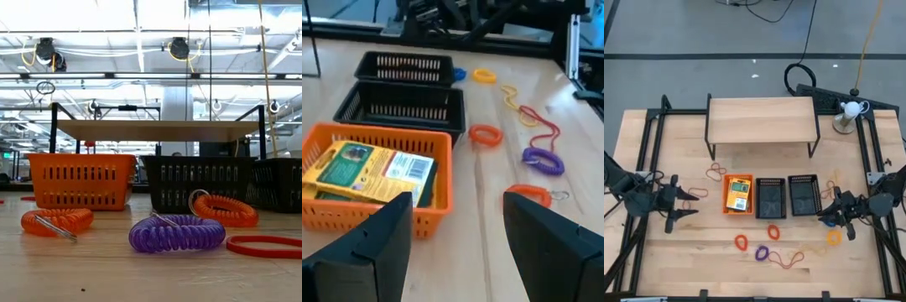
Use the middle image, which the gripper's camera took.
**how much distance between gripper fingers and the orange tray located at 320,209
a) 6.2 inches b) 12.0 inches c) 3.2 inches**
a

